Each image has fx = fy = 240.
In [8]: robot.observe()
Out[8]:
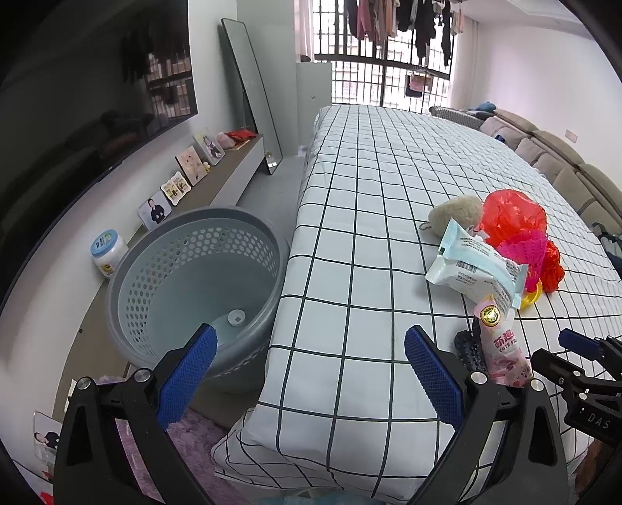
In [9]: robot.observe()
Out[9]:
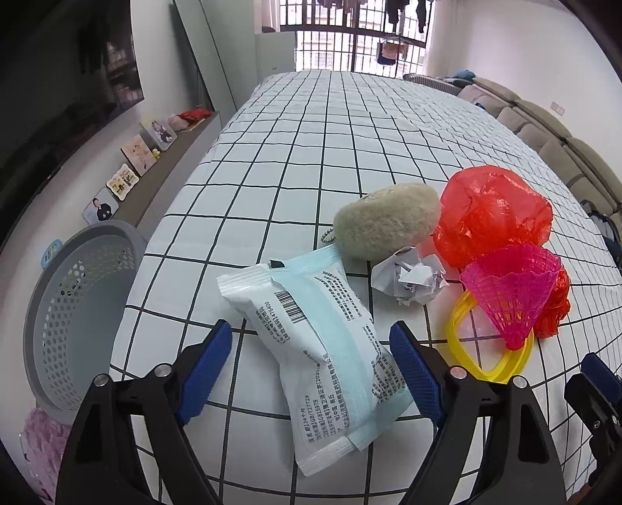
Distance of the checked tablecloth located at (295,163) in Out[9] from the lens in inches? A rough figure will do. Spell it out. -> ten inches
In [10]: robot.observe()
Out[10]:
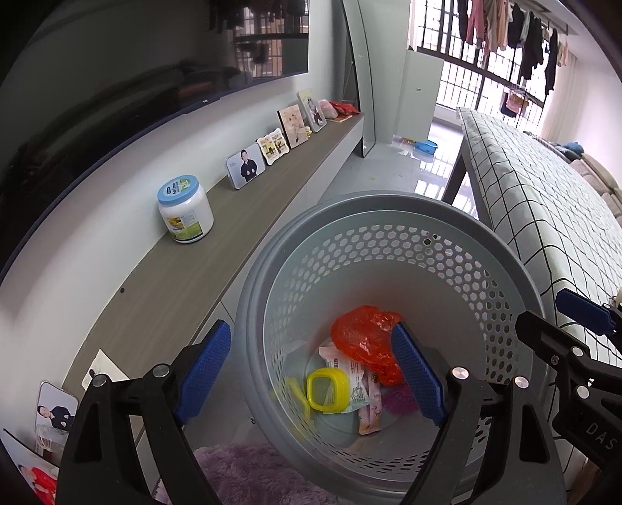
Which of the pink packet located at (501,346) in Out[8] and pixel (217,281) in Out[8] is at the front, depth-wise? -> the pink packet located at (501,346) in Out[8]
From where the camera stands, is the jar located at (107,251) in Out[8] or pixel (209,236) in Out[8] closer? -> pixel (209,236) in Out[8]
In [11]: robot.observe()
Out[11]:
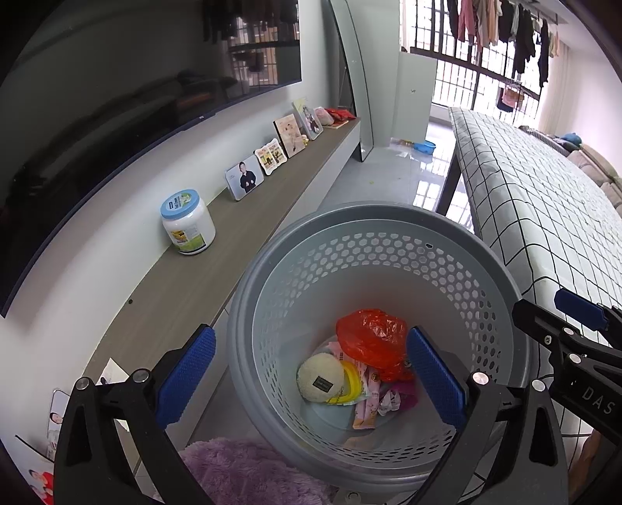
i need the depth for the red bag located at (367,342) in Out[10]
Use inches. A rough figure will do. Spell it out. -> eleven inches
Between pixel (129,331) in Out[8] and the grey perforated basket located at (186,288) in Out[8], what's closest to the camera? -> pixel (129,331) in Out[8]
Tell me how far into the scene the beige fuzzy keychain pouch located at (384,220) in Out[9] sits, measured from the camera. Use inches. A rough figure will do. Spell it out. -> five inches
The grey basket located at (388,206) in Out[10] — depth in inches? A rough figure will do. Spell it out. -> nine inches
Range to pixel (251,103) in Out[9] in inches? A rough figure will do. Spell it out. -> sixteen inches
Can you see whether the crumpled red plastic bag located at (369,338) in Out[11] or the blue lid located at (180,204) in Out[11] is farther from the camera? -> the blue lid
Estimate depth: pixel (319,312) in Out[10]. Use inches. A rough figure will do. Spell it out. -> eleven inches
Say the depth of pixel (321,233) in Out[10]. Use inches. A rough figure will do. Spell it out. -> eight inches
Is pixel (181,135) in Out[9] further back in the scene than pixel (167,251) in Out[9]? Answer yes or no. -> yes
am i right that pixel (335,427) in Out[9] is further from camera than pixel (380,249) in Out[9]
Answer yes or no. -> no
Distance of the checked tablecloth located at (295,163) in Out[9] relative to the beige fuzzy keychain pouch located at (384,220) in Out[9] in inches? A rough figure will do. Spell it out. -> six inches
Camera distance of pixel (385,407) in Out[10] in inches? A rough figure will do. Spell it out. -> twelve inches
